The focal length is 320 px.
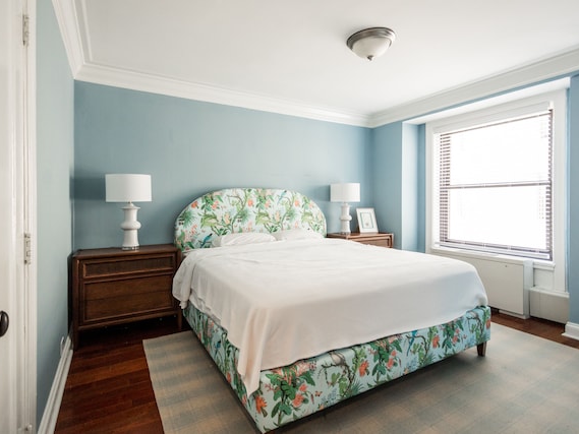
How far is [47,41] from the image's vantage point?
1.61 m

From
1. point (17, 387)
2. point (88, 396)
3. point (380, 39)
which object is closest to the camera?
point (17, 387)

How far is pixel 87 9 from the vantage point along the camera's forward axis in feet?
6.90

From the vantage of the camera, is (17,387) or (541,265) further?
(541,265)

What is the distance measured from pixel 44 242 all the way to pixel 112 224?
1.56 m

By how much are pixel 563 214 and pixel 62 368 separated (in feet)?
14.7

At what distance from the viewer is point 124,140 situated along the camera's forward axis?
3098 mm

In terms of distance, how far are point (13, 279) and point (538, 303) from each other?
166 inches

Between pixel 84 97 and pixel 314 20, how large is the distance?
223cm

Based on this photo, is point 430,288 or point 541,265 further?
point 541,265

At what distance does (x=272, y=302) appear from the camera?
155 centimetres

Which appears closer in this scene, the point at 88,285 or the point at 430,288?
the point at 430,288

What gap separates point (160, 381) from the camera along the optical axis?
2.04 m

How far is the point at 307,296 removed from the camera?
164 cm

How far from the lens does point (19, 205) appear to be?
1161mm

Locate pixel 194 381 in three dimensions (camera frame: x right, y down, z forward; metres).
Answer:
(-0.62, 1.08, 2.05)

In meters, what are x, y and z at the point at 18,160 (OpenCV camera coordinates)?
(-1.01, -0.21, 1.14)

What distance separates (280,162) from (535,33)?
2644mm

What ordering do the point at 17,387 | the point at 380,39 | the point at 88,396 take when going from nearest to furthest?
the point at 17,387
the point at 88,396
the point at 380,39

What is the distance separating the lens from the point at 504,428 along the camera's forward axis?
1.66m

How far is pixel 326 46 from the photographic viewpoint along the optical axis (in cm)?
264

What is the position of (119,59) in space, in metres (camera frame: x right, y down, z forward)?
(-1.55, -1.44, 2.82)

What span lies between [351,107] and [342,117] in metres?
0.22
